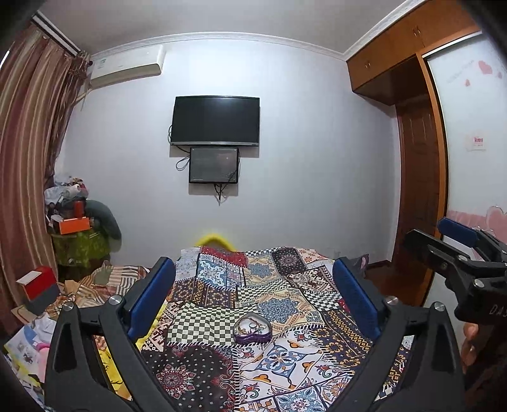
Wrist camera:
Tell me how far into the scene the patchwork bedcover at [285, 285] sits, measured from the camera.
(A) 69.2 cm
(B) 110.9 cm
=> A
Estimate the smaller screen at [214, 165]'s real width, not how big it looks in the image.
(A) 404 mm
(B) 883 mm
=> A
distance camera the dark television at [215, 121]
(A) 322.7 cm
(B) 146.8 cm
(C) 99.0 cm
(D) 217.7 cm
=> B
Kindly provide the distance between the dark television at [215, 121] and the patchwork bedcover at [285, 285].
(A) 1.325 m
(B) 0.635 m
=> A
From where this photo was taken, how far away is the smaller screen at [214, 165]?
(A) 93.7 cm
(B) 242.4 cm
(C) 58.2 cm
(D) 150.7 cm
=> D
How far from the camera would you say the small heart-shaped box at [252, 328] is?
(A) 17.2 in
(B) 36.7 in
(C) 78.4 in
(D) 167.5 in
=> A
